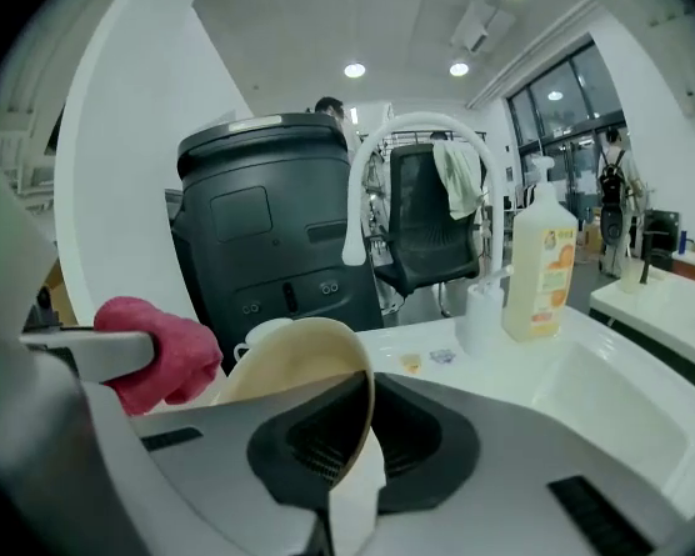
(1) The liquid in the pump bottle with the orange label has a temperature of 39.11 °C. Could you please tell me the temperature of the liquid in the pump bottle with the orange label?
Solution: The liquid's temperature is 39.11 °C.
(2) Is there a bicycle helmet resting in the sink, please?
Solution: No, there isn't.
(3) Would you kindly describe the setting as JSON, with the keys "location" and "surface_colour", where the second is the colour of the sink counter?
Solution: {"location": "indoors", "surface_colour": "white"}
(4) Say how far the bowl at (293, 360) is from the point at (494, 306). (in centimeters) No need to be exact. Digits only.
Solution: 28
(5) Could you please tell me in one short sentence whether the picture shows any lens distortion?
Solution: Yes, the view is curved and stretched by a wide-angle lens, with dark corners.
